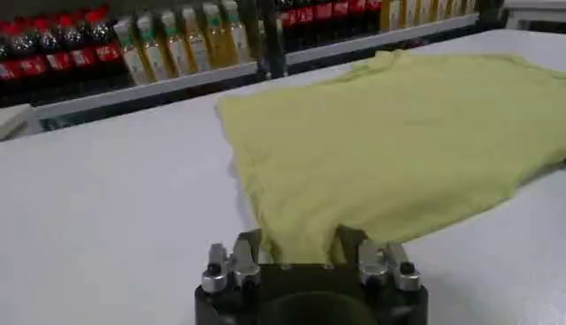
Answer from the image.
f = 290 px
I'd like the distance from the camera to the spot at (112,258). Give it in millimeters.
245 mm

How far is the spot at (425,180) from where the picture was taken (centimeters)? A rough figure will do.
27 cm

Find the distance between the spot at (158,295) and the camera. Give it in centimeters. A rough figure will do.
21 cm

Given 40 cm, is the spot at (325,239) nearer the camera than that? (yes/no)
yes

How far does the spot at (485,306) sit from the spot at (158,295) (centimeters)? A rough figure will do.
21 cm

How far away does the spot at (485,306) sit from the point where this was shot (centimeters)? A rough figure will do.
17 cm

